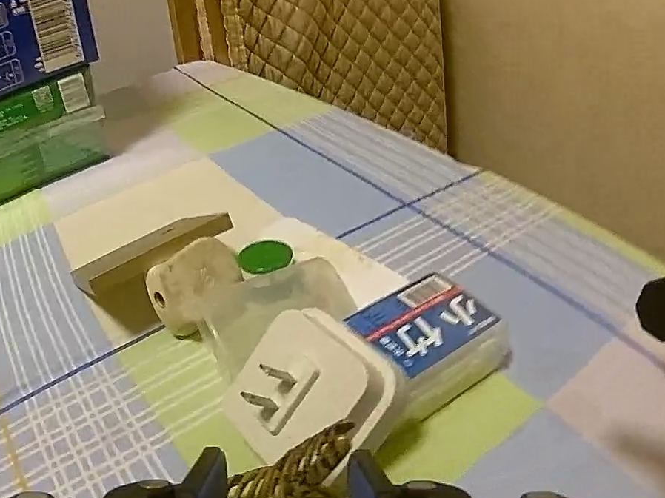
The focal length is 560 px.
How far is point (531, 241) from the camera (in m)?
0.337
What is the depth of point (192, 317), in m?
0.288
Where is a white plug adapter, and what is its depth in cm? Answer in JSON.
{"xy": [307, 384], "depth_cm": 20.5}
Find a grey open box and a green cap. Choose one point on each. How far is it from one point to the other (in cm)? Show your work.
Grey open box: at (148, 260), depth ≈ 28.6 cm
Green cap: at (266, 260), depth ≈ 29.7 cm
Gap across the image ≈ 6.3 cm
Depth gap = 29.7 - 28.6 = 1.1 cm
Distance = sqrt(gap across the image^2 + depth gap^2) = sqrt(6.3^2 + 1.1^2) = 6.4 cm
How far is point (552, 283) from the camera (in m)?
0.306
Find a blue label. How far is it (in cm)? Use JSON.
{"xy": [433, 338], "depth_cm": 24.0}
